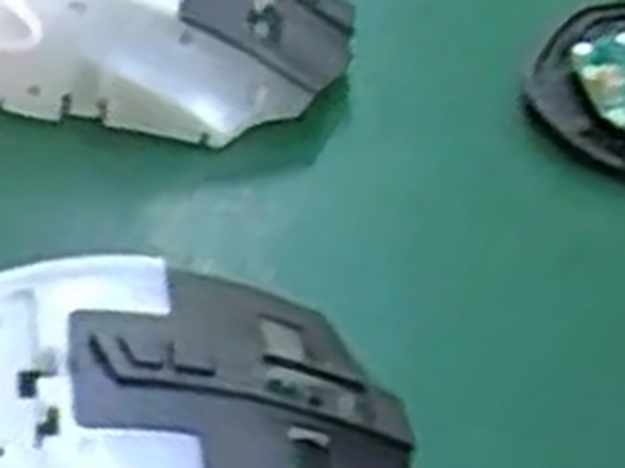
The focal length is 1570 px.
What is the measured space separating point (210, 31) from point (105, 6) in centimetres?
2.5

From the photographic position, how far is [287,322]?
301mm

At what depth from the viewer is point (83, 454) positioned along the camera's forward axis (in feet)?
0.853

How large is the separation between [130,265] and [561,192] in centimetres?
12.3

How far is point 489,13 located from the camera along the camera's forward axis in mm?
414

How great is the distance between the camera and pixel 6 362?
27.4 centimetres

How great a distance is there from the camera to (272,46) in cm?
36.0

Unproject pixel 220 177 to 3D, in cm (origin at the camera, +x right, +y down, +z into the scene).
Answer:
(-2.1, -1.3, 36.5)

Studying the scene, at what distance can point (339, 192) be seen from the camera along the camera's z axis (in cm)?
36.9

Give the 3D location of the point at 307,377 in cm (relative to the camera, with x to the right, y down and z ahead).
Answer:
(-0.1, 2.6, 28.6)

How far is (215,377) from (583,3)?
0.630ft

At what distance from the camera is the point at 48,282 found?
0.931ft

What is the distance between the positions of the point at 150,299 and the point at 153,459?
0.034 metres

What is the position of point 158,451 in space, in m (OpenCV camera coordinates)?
(-0.026, 0.036, 0.262)

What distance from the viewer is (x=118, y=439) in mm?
262

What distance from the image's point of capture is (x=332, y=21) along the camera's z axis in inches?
14.83
